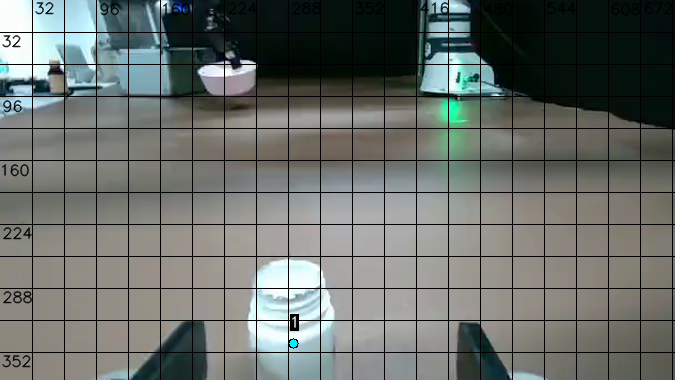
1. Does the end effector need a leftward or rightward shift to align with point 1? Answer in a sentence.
To grasp point 1, the jaws have to slide left.
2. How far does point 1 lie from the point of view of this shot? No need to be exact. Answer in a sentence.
The z-distance from the camera to point 1 is 0.15 m.
